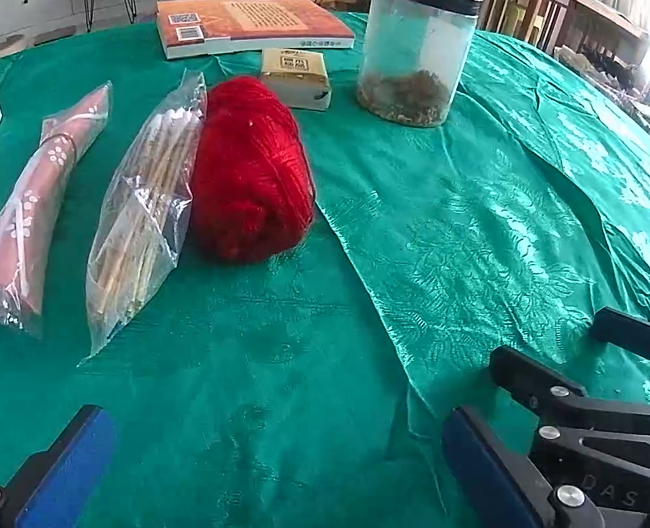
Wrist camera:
What distance is the green tablecloth near 271,369 from the camera at?
16.2 cm
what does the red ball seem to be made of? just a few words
yarn or wool
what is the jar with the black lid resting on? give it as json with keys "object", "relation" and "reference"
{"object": "jar with black lid", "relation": "on", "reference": "green tablecloth"}
How far away does the red yarn skein near 252,169 sit from the point where this was shot?
17.0 cm
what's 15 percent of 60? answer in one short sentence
15 percent of 60 is 9.
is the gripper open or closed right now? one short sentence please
the gripper is open.
